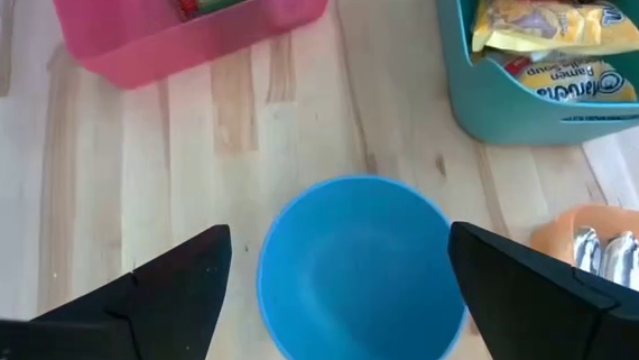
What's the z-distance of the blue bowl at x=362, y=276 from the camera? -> About 317 millimetres.
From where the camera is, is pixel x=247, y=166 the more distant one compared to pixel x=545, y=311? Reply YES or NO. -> YES.
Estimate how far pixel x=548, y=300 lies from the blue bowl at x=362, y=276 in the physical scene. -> About 254 millimetres.
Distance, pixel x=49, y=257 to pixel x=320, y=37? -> About 337 millimetres.
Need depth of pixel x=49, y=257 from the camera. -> About 325 millimetres.
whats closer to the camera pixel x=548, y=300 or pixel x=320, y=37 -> Pixel x=548, y=300.
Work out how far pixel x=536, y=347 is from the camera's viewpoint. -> About 74 millimetres.
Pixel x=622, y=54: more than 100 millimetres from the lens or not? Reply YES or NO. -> YES.
